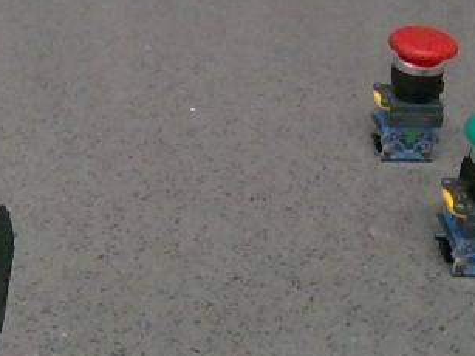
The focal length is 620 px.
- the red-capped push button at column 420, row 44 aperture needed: 3.6 centimeters
